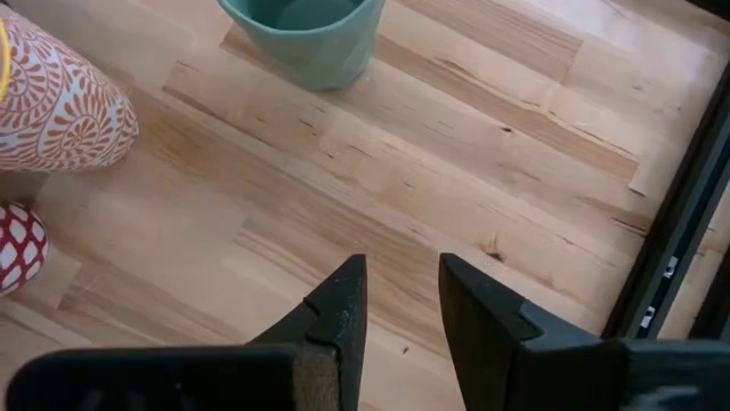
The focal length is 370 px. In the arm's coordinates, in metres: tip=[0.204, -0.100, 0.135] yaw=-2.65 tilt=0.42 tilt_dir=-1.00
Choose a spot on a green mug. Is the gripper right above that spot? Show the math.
Green mug: at (313, 33)
Where the gripper would land: (395, 246)
Offset right in the picture ≈ -0.039 m
Offset up in the picture ≈ 0.099 m
Picture right, in the arm's axes = (cos(yaw), sin(yaw)) = (cos(-2.65), sin(-2.65)) = (-0.882, -0.472)
Picture up, in the arm's axes = (-sin(yaw), cos(yaw)) = (0.472, -0.882)
Move = offset right × picture right + offset up × picture up = -0.039 × (-0.882, -0.472) + 0.099 × (0.472, -0.882) = (0.081, -0.069) m
Target = tip + move = (0.204, -0.100) + (0.081, -0.069) = (0.285, -0.169) m
Distance to move = √(0.081² + (-0.069)²) = 0.106 m
Lined up (within 0.02 m)? 0.106 ≥ 0.02, so no
